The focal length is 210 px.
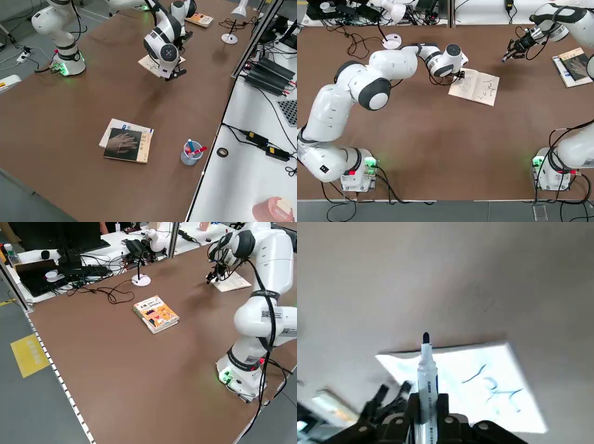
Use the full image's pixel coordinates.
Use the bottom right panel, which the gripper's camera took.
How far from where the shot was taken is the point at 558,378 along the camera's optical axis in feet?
0.89

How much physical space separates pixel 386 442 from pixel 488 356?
0.731 ft

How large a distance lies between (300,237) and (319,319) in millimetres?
197

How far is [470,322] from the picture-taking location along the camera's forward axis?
0.891ft

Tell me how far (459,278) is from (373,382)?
0.43 metres

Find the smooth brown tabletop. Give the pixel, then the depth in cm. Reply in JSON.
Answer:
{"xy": [378, 281], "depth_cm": 29.0}

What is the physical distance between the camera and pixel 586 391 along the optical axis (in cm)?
26.8

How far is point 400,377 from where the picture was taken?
0.45m

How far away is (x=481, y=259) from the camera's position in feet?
0.69

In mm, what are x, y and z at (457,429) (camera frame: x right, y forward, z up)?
(6, 100, -47)

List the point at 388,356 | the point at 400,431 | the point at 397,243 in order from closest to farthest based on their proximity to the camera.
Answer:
1. the point at 400,431
2. the point at 397,243
3. the point at 388,356

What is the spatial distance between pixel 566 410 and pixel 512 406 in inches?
3.08

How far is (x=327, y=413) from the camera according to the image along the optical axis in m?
0.99

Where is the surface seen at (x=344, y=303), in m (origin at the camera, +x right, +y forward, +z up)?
(-0.181, 0.363, 0.053)

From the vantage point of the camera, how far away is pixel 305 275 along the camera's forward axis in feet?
1.17

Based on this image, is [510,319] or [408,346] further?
[408,346]

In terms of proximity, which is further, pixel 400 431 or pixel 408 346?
pixel 408 346

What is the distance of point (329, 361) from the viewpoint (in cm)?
58.7
